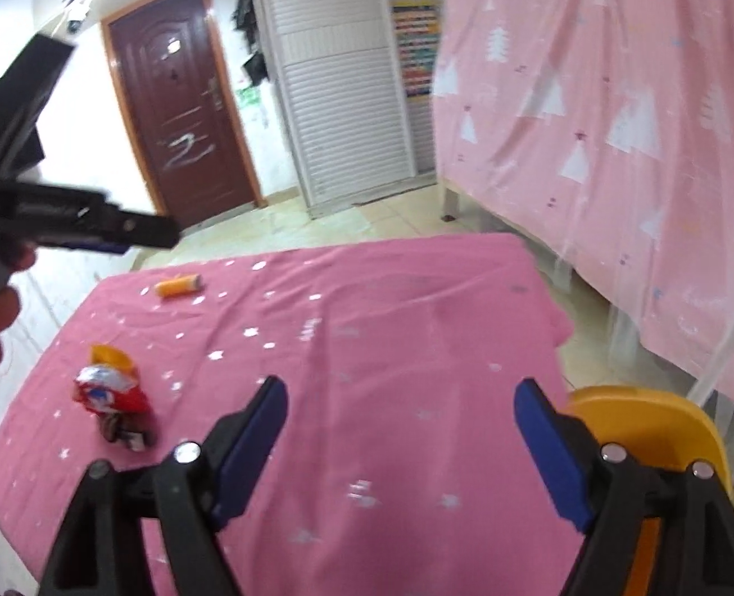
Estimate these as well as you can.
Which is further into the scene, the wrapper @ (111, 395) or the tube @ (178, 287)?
The tube.

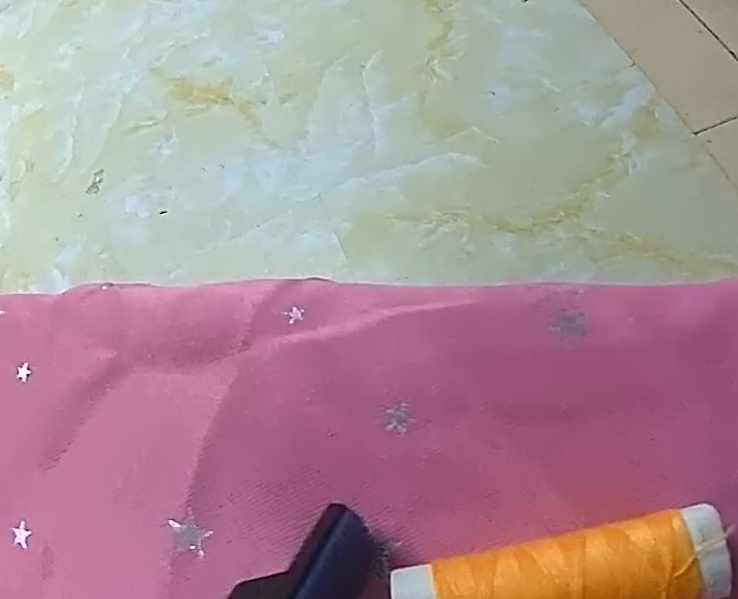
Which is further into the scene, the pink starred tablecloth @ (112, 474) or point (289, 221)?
Point (289, 221).

